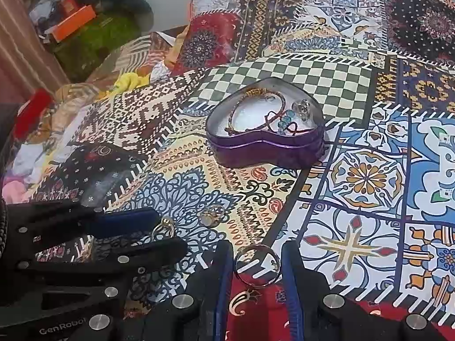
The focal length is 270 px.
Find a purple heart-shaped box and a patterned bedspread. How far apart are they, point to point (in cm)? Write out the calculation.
Purple heart-shaped box: at (255, 146), depth ≈ 21.9 cm
Patterned bedspread: at (424, 210), depth ≈ 16.9 cm
Gap across the image ≈ 13.2 cm
Depth gap = 21.9 − 16.9 = 5.0 cm
Total distance = √(gap across the image² + depth gap²) = √(13.2² + 5.0²) = 14.1 cm
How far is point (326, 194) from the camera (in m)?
0.197
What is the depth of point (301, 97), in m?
0.238
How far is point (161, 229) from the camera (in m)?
0.198
